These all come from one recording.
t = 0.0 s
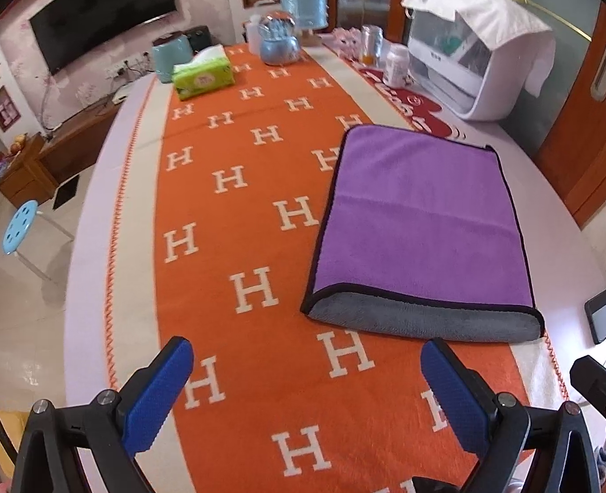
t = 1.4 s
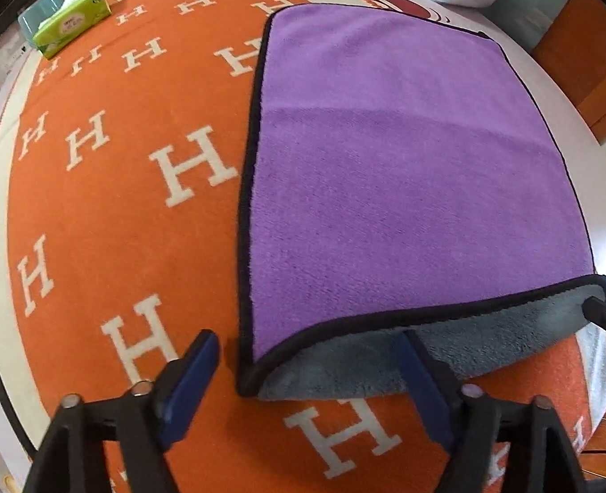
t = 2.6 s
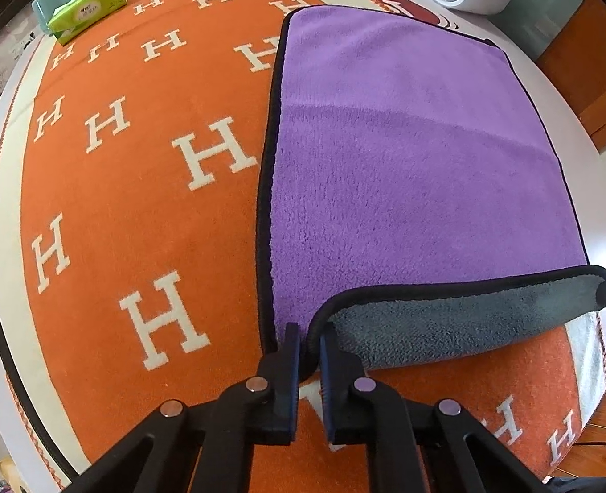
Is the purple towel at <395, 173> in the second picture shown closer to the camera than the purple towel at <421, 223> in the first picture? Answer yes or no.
Yes
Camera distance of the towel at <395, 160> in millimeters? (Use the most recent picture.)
Around 161mm
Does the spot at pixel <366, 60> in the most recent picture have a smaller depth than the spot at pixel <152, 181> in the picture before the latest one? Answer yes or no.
No
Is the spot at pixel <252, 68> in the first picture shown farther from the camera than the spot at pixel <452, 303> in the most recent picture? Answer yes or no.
Yes
